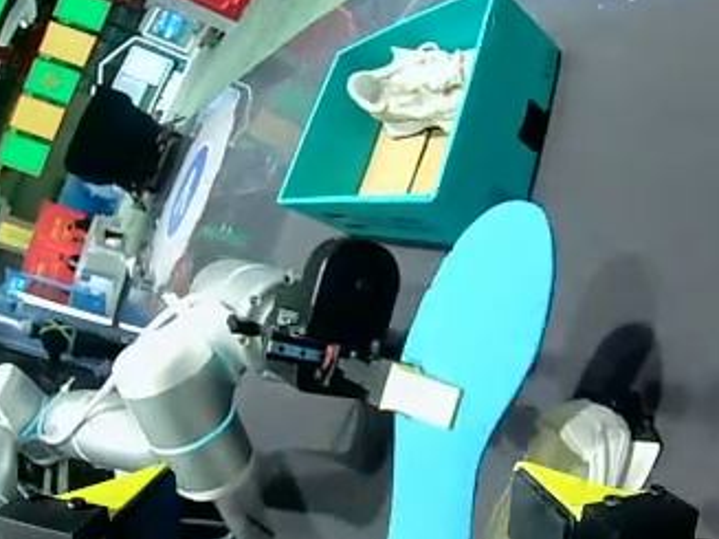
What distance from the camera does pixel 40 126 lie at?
6.234m

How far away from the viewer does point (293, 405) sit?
2.528ft

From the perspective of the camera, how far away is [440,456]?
23.4 cm

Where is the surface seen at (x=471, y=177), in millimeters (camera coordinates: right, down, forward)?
(114, -95, 461)

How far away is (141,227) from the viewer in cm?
663.6

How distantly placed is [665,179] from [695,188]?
36 mm

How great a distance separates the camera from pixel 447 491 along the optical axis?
227mm

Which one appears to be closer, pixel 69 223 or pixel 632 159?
pixel 632 159

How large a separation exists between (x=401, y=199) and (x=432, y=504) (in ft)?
1.038

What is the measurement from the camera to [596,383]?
0.384 m

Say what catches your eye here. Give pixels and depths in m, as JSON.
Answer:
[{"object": "insole", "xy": [467, 372], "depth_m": 0.235}]

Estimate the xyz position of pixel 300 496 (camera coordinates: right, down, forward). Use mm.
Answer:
(-93, 358, 673)

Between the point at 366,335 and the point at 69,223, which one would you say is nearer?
the point at 366,335

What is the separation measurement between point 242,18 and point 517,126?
7423 millimetres

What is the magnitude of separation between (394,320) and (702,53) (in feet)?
1.734

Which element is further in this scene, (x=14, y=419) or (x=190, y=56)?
(x=190, y=56)

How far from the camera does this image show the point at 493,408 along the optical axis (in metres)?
0.216

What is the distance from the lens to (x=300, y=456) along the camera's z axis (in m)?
0.711
